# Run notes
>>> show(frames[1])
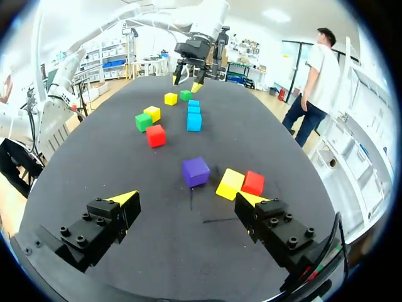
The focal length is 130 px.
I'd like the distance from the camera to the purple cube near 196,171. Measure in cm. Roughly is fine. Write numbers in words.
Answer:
eighteen centimetres
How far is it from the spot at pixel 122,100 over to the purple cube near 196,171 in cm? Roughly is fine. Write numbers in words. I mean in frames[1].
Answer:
forty-one centimetres
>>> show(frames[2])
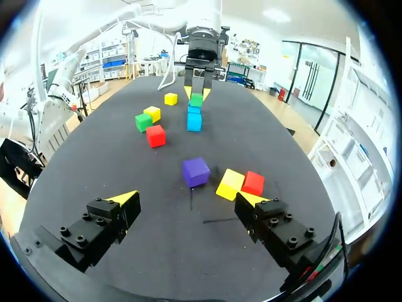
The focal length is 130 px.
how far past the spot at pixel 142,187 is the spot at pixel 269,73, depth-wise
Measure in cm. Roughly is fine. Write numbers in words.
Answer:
three hundred forty-five centimetres
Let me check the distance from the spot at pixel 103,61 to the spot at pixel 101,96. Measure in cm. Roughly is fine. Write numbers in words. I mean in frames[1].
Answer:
two hundred sixteen centimetres
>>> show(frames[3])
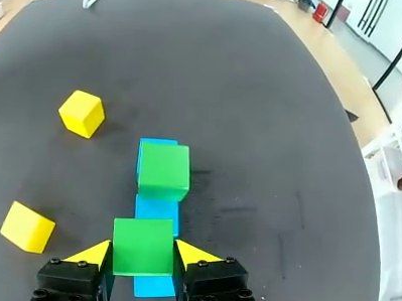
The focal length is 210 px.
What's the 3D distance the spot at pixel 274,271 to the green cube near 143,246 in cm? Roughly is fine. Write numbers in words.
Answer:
thirteen centimetres
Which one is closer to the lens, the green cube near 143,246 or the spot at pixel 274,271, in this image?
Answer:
the green cube near 143,246
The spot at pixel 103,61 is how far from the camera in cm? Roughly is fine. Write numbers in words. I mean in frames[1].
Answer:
three hundred ten centimetres
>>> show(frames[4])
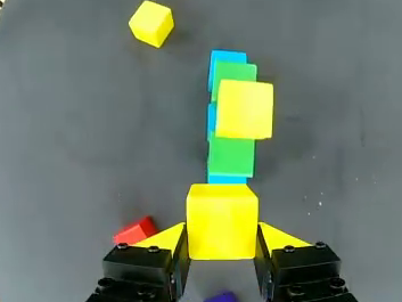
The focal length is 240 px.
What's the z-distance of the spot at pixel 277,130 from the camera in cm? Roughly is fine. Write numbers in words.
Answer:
twenty-one centimetres
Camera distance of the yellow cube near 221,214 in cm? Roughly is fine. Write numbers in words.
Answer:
eleven centimetres
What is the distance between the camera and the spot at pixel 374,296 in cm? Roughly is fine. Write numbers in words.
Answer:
twenty centimetres
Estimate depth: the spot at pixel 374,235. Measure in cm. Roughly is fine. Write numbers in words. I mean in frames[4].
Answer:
twenty-one centimetres
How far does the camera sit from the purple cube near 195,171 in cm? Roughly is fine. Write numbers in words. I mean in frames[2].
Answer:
eighteen centimetres
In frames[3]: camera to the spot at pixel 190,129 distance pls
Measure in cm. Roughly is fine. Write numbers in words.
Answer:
twenty-one centimetres
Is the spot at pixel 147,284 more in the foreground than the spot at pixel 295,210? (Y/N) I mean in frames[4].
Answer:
Y
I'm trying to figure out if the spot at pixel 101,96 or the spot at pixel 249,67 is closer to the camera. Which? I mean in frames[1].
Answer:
the spot at pixel 101,96
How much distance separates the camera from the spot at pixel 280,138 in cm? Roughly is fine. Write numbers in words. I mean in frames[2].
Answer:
thirty-two centimetres
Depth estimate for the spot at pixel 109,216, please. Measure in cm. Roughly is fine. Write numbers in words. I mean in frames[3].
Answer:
fifteen centimetres
